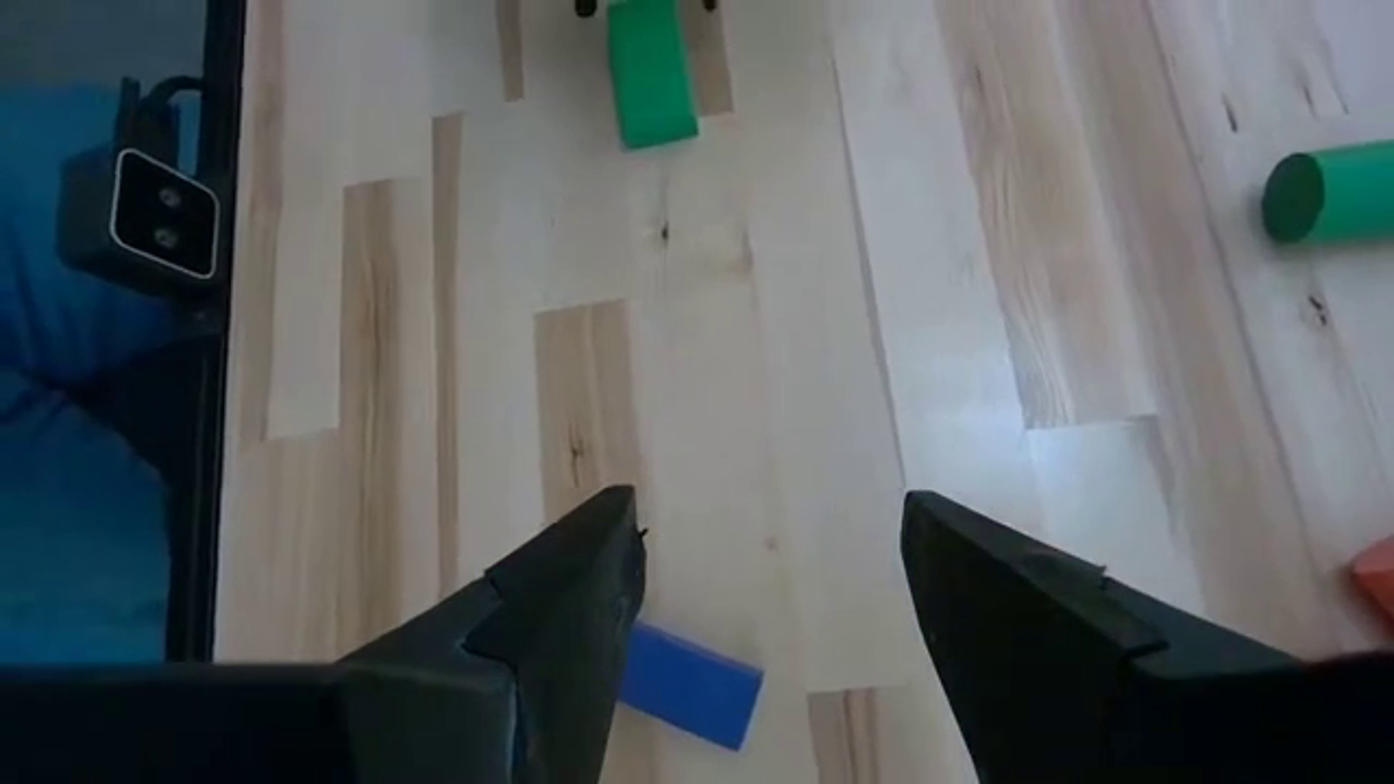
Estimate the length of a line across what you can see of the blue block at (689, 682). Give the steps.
True size ≈ 2.5 cm
Opposite edges: (673, 723), (703, 649)
Apparent size = √((703 - 673)² + (723 - 649)²) = 80 px
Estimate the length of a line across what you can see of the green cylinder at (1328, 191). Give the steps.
True size ≈ 2.8 cm
Opposite edges: (1326, 151), (1331, 241)
Apparent size = √((1331 - 1326)² + (241 - 151)²) = 90 px
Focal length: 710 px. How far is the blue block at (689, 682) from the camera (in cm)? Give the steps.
Distance = focal length · true size / apparent size = 710 · 2.5 / 80 = 22.2 cm
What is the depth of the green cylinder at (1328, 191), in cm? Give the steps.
Distance = focal length · true size / apparent size = 710 · 2.8 / 90 = 22.1 cm
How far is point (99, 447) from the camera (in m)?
0.669
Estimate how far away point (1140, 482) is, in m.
0.236
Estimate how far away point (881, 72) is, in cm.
28.2
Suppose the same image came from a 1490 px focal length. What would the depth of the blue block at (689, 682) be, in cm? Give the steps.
Distance = focal length · true size / apparent size = 1490 · 2.5 / 80 = 46.6 cm
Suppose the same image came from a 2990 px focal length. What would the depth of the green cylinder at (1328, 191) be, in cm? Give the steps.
Distance = focal length · true size / apparent size = 2990 · 2.8 / 90 = 93.0 cm
